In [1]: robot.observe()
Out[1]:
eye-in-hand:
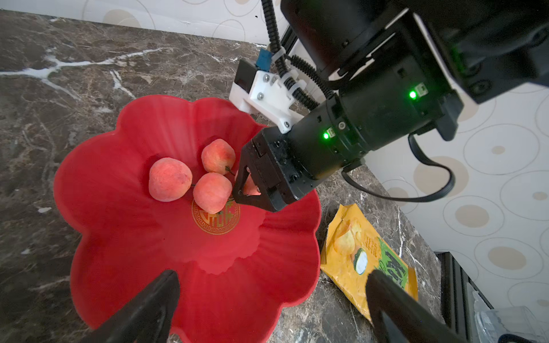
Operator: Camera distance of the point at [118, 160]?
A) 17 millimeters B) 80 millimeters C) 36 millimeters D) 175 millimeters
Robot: D
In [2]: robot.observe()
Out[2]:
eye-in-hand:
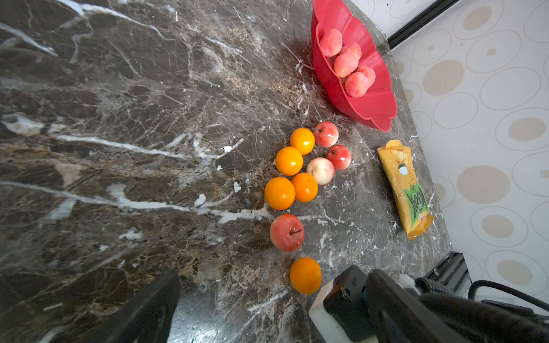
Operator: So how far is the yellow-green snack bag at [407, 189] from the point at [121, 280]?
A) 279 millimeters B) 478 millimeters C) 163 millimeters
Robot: B
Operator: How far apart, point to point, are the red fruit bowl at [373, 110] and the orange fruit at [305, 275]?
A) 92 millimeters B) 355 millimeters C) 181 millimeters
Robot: B
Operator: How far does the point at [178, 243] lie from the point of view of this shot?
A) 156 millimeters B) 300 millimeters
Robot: A
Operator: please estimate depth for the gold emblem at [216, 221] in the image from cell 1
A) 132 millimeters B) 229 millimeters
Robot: B
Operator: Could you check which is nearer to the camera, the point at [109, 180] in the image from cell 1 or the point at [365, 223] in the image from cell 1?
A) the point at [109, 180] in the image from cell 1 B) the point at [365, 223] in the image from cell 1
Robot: A
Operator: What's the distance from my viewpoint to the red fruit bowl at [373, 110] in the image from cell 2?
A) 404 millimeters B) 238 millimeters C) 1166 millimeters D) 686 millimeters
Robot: A
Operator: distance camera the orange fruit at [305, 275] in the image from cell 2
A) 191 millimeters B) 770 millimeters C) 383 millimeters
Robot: A
